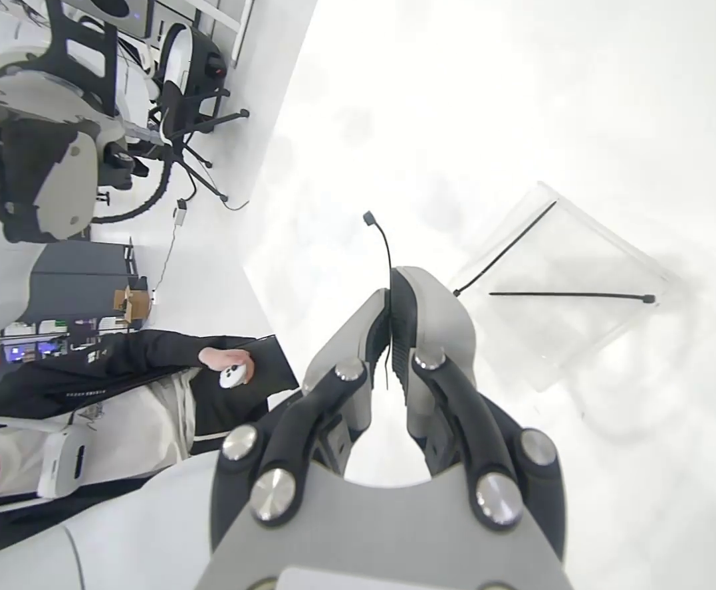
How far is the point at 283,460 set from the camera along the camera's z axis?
0.067 m

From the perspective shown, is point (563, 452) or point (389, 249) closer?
point (563, 452)

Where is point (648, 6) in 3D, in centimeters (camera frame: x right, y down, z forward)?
(17.3, -17.2, 15.1)

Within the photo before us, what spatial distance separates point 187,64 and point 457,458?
2.951m

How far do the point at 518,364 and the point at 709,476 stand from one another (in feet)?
0.351

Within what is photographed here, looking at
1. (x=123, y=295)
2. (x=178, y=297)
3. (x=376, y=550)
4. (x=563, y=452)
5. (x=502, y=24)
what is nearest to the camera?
(x=376, y=550)

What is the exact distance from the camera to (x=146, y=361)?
2.705 ft

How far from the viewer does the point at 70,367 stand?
0.832 metres

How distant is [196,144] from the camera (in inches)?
115.72

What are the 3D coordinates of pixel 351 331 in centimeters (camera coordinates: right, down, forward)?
(-0.1, 1.2, 9.8)

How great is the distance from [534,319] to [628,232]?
0.078m

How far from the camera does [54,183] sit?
0.567 ft

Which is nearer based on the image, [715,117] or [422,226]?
[715,117]

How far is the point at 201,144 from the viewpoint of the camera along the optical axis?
113.40 inches

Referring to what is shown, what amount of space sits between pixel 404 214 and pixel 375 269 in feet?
0.218

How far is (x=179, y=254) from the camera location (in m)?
3.411

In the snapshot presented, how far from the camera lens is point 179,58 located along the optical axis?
87.89 inches
